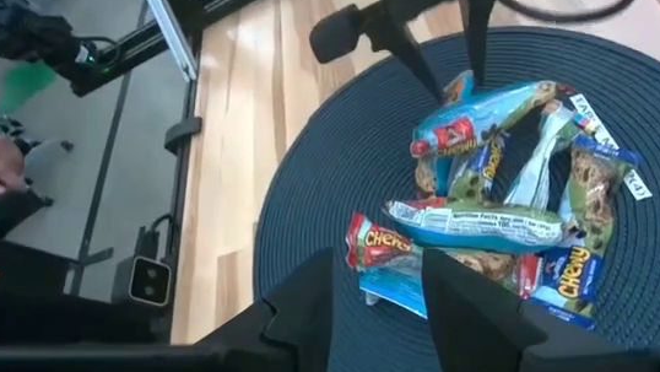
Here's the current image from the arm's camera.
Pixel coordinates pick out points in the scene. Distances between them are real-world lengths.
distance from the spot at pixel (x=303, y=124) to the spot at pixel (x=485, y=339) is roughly 386mm
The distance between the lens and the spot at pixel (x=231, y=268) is 392mm.
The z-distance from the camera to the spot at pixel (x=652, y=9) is 318mm.
